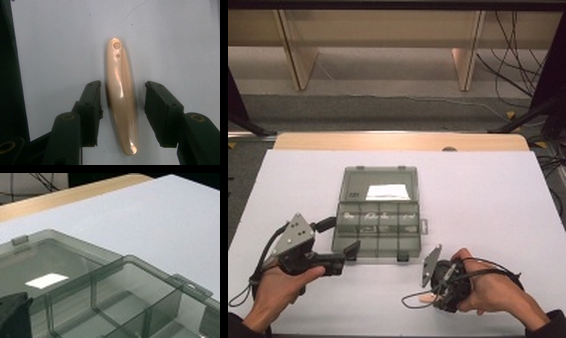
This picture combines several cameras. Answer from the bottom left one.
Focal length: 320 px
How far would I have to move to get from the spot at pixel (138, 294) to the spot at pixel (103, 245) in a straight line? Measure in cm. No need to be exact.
Roughly 11 cm in a straight line.
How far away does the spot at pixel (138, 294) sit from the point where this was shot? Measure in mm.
Depth: 321 mm.
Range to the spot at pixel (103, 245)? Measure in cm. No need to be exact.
It's roughly 42 cm from the lens.
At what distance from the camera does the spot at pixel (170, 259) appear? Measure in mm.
Approximately 394 mm.
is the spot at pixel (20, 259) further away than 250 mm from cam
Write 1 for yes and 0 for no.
1
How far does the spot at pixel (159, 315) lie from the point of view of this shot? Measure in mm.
Roughly 265 mm.
